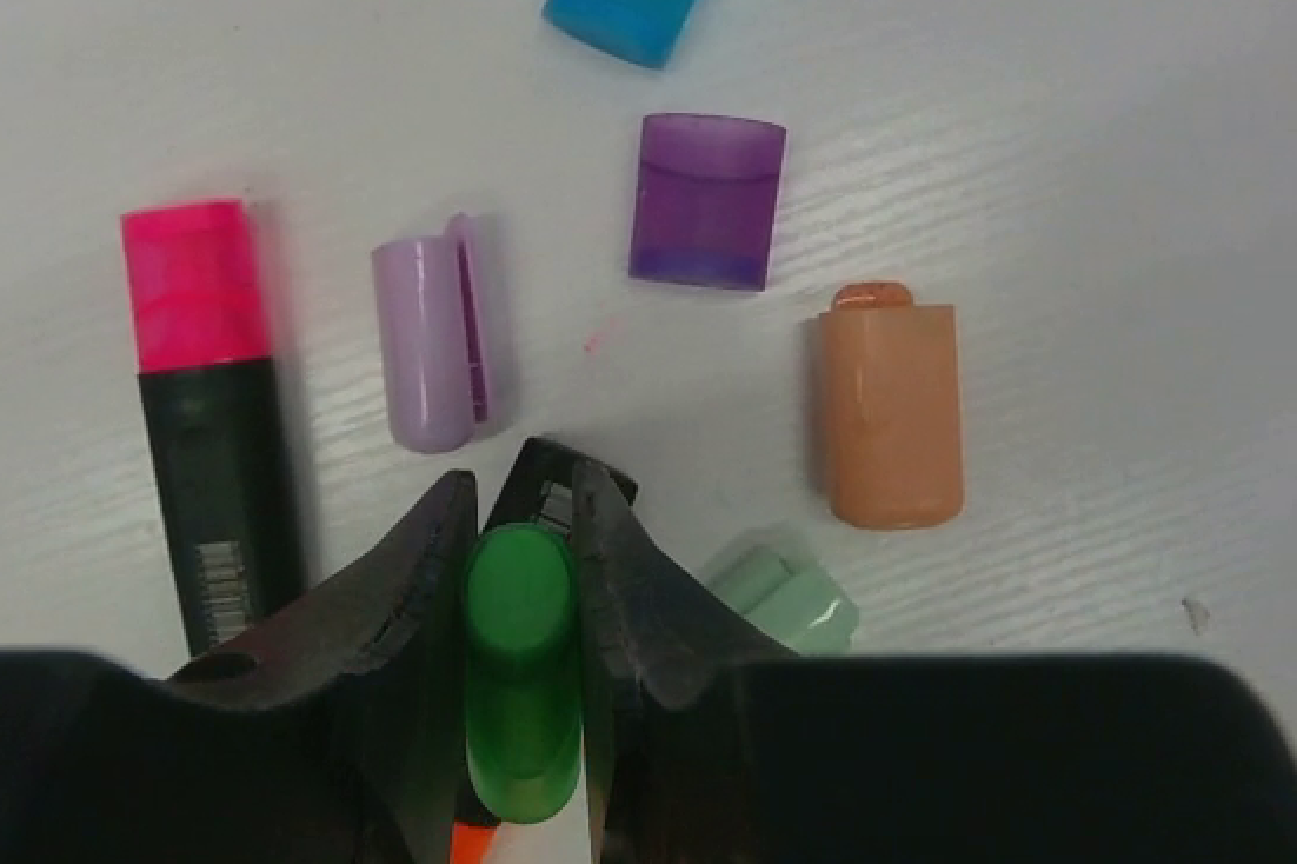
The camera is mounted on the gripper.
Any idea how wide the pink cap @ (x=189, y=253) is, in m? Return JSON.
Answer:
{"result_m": 0.024}
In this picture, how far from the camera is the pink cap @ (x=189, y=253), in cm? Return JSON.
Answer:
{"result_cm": 17.9}
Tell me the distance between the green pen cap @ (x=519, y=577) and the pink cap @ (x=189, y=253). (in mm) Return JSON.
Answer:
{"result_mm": 101}
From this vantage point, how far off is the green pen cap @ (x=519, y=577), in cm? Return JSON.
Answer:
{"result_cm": 12.0}
